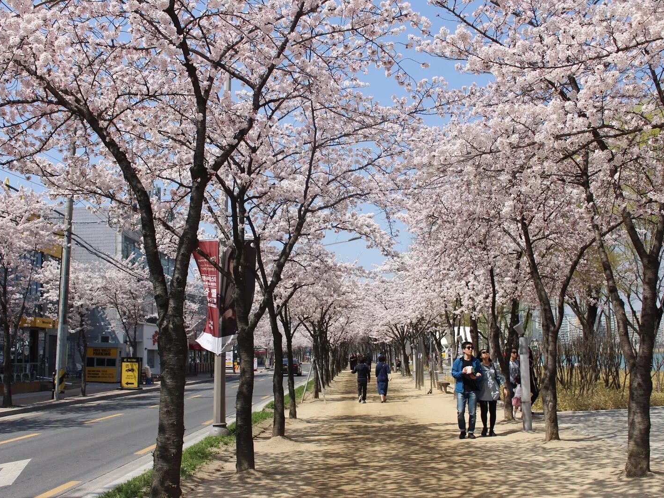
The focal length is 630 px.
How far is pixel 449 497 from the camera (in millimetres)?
7314

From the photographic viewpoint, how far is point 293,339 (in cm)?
7526

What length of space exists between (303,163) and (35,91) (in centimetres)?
571

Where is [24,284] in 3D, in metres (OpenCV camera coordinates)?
(-14.02, 1.61, 28.59)

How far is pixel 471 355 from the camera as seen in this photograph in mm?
12221

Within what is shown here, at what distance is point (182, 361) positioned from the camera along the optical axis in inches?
243

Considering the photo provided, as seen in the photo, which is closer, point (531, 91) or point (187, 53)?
point (187, 53)

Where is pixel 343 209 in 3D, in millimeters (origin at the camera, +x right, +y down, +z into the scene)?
(236, -786, 12640)

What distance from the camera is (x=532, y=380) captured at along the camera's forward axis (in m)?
15.3

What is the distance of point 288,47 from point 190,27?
47.8 inches

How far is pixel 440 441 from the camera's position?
11.9 meters

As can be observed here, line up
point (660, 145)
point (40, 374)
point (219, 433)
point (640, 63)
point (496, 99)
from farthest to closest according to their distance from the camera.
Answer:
point (40, 374) → point (219, 433) → point (496, 99) → point (660, 145) → point (640, 63)

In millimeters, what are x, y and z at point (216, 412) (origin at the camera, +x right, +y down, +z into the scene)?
(-2541, 3607, 13817)

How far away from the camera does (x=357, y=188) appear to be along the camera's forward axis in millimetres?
11905

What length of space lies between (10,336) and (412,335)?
1009 inches

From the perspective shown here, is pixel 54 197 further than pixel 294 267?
No

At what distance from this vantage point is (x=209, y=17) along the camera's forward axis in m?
7.55

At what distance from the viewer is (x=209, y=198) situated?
13.6 m

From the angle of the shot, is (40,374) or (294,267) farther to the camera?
(40,374)

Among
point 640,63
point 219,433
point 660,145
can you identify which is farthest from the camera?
point 219,433

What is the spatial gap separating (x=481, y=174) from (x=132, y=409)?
17.9 metres

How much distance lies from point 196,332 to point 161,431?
152 ft

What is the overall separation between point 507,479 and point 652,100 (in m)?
5.15
